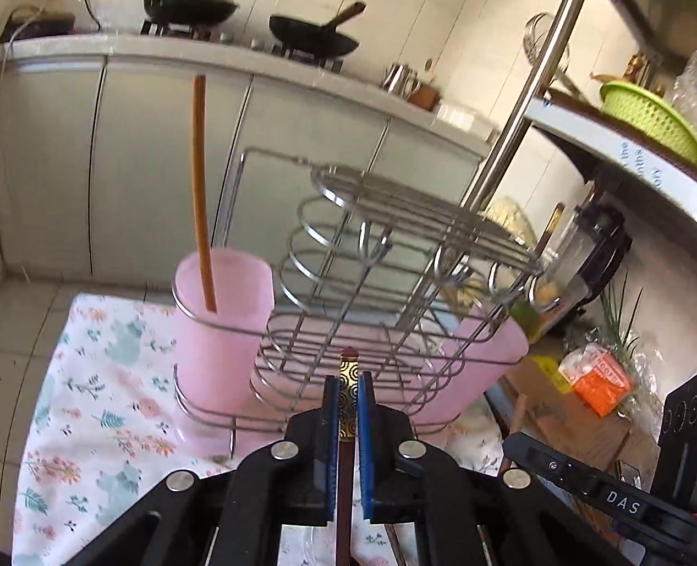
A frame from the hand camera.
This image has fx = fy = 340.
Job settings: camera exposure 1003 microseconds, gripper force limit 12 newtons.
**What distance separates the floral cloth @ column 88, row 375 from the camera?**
9.4in or so.

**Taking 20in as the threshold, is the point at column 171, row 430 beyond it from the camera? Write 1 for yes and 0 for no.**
0

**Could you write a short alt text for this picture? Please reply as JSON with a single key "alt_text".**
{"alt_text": "A robot gripper holds a dark stick with a patterned gold band in front of a metal wire rack with pink cups in a kitchen."}

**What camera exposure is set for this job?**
1003 microseconds

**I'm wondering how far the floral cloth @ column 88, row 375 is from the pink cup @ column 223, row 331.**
Around 7.7in.

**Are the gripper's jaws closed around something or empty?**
Closed around a dark stick

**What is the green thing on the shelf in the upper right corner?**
It is a bright green plastic basket with holes in its sides.

